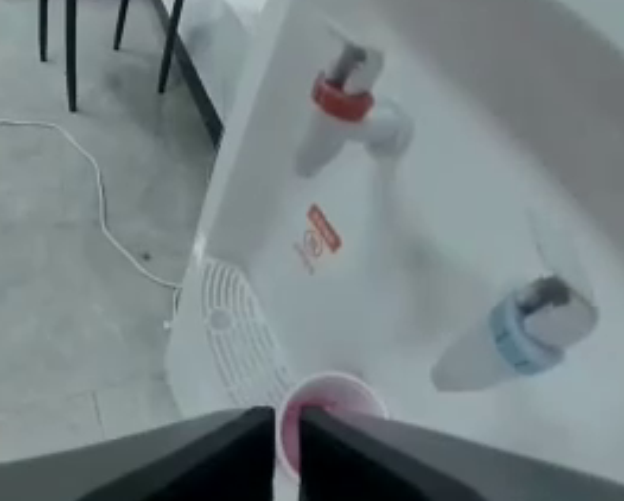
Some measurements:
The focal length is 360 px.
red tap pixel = <347, 110>
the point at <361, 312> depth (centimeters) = 21.3
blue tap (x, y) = <537, 319>
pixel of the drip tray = <224, 319>
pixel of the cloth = not visible
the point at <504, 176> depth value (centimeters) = 12.9
